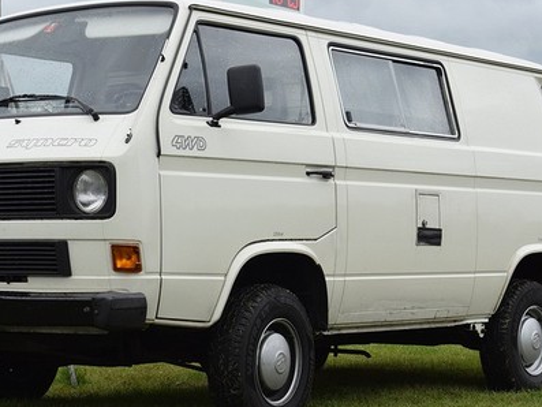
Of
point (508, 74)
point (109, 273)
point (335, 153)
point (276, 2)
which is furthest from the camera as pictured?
point (276, 2)

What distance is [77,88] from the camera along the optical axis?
7392 millimetres

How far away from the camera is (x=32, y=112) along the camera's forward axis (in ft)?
24.1

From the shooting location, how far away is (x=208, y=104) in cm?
738

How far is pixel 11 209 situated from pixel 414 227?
2.76 meters

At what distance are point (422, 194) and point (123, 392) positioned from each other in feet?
8.17

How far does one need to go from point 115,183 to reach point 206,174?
634 millimetres

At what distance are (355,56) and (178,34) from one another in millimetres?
1618

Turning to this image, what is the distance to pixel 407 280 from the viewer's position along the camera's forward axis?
8.68 metres

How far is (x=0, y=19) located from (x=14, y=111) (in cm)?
122

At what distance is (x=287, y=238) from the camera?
7701mm

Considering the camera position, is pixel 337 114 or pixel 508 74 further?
pixel 508 74

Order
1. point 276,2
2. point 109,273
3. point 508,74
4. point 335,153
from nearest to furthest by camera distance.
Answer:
point 109,273 < point 335,153 < point 508,74 < point 276,2

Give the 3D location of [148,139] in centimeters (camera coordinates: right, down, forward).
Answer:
(-61, -32, 691)

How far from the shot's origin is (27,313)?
22.6 feet

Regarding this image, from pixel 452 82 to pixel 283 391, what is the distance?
2777 millimetres

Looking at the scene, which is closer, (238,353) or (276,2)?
(238,353)

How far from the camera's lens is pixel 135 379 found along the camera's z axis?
10229 millimetres

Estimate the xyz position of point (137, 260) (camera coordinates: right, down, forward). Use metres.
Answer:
(-0.66, 0.28, 6.84)

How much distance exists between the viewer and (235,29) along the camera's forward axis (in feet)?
25.5

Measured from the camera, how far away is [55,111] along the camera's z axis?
7276 mm

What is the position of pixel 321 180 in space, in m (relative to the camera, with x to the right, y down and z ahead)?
(0.29, -0.13, 7.95)

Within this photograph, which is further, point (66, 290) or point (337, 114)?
point (337, 114)
